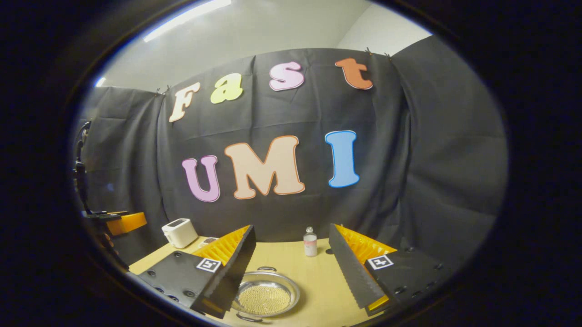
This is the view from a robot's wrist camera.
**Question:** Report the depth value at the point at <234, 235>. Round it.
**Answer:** 11cm

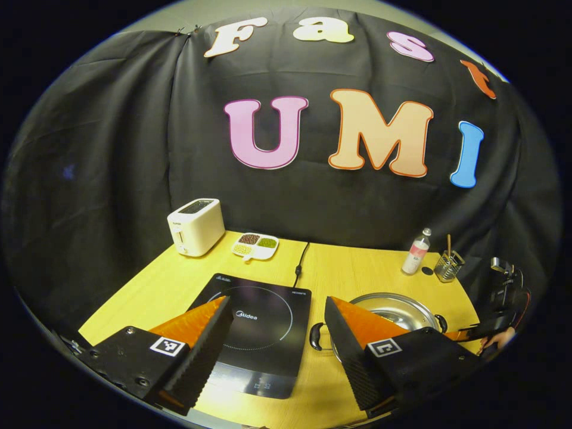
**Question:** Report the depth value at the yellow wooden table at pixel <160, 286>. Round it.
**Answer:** 42cm

